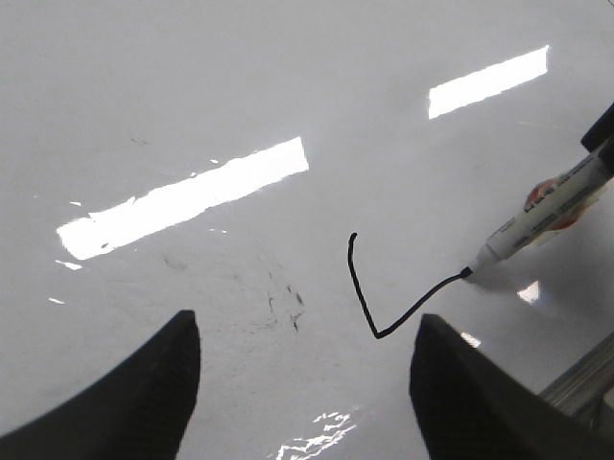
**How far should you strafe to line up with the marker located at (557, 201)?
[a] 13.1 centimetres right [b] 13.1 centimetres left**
[a]

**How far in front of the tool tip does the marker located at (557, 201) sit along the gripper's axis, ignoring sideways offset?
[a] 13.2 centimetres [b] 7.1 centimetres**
[a]

